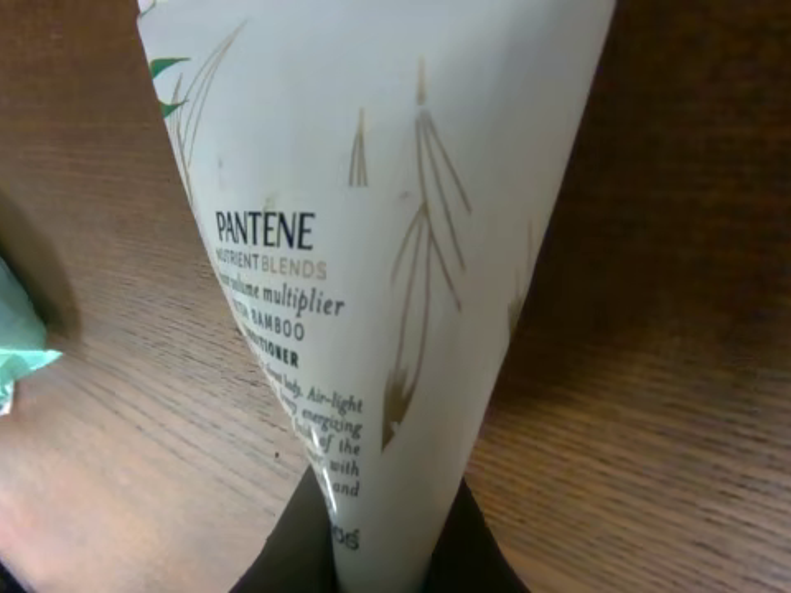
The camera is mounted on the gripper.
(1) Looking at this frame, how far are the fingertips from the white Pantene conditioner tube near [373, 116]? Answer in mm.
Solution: 66 mm.
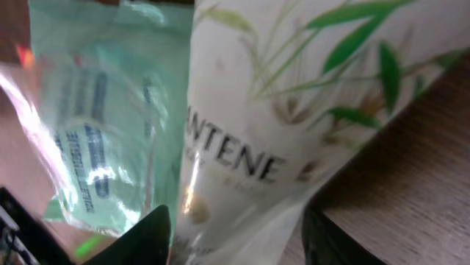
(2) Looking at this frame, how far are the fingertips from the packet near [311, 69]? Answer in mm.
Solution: 64 mm.
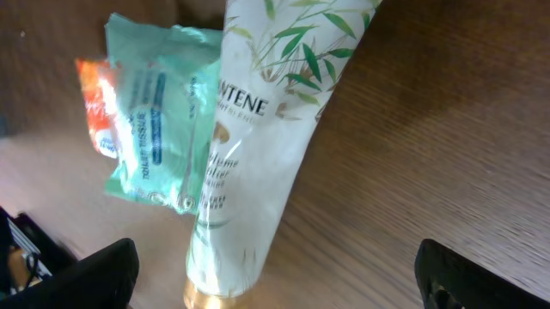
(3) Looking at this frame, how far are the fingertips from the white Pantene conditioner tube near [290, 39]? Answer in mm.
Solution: 75 mm.
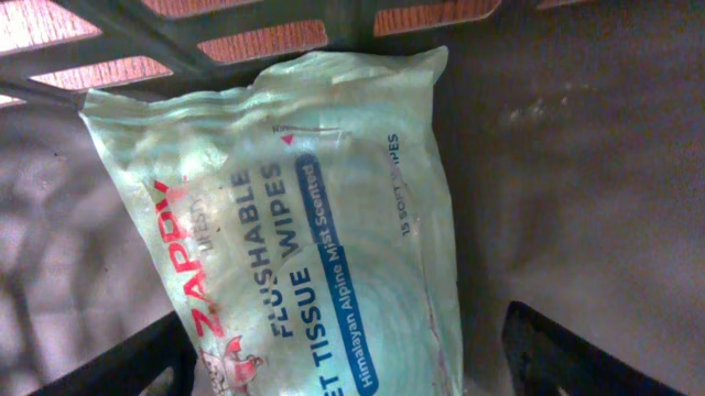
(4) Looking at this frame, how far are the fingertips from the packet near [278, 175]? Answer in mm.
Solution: 48 mm.
